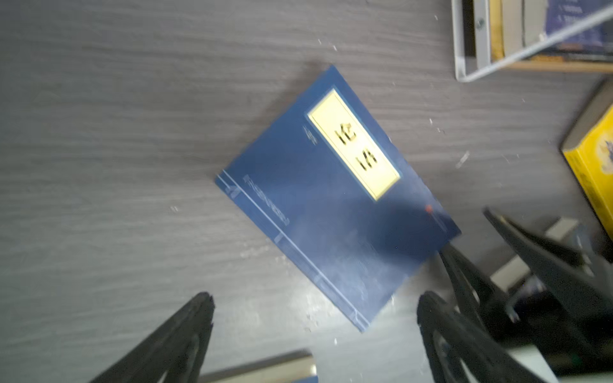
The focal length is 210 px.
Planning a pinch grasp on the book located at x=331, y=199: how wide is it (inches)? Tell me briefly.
Looks like 7.1 inches.
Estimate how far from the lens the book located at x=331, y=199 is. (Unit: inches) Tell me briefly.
Its depth is about 7.2 inches.
